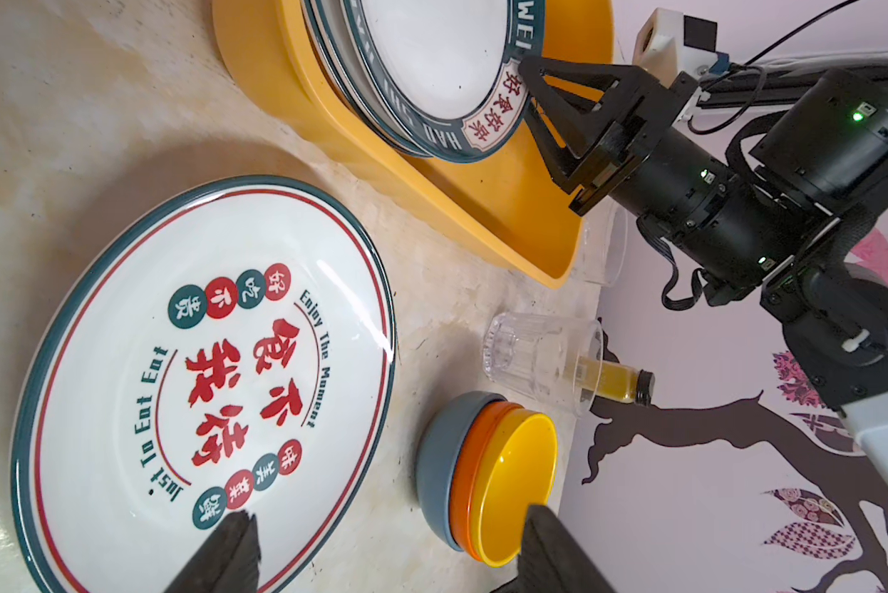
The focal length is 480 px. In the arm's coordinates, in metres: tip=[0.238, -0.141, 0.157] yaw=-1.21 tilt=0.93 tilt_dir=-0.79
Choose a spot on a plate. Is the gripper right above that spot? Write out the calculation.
Plate: at (208, 394)
Where the gripper would land: (92, 379)
Offset right in the image: about 0.053 m
Offset up in the image: about -0.024 m
Image right, in the arm's axes = (cos(yaw), sin(yaw)) = (cos(-1.21), sin(-1.21)) = (0.353, -0.936)
Image up, in the arm's axes = (-sin(yaw), cos(yaw)) = (0.936, 0.353)
Move = offset right * image right + offset up * image up = 0.053 * (0.353, -0.936) + (-0.024) * (0.936, 0.353) = (-0.004, -0.058) m
Target = tip + move = (0.238, -0.141) + (-0.004, -0.058) = (0.234, -0.199) m
Distance to move = sqrt((-0.004)^2 + (-0.058)^2) = 0.058 m
Lined up (within 0.02 m)? 0.058 >= 0.02, so no
